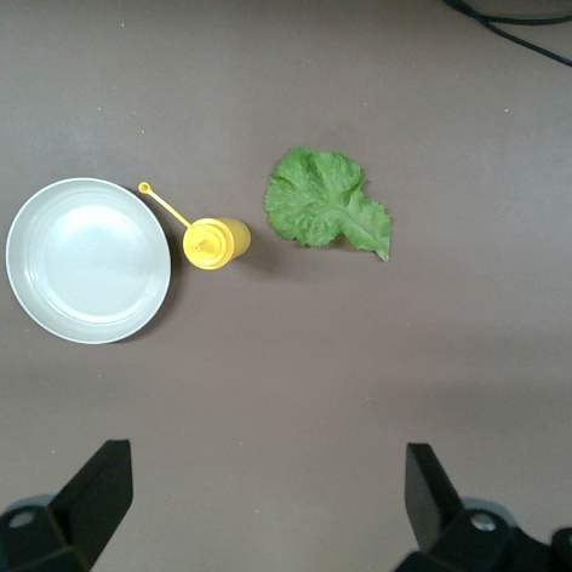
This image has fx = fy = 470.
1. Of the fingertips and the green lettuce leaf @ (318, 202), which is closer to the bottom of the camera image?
The fingertips are closer to the bottom edge than the green lettuce leaf @ (318, 202).
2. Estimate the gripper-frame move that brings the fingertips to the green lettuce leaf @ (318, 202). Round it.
To get to the green lettuce leaf @ (318, 202): 3 centimeters right, 11 centimeters up and 41 centimeters forward.
